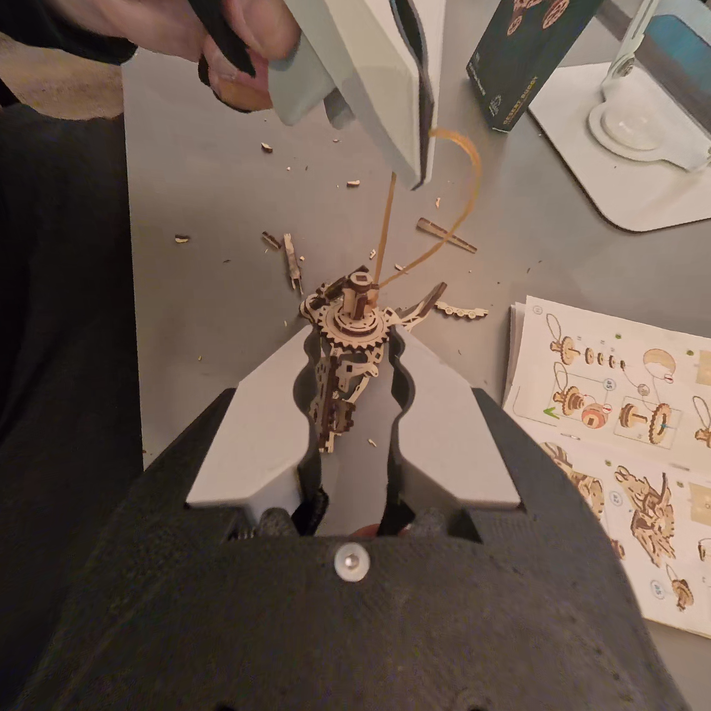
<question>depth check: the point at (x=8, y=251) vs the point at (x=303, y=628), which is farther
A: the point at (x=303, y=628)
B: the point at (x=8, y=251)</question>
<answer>B</answer>
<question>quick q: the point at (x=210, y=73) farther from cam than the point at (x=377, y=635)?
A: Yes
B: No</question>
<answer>A</answer>
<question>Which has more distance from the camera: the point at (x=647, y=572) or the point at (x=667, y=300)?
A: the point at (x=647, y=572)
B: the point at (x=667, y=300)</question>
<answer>B</answer>
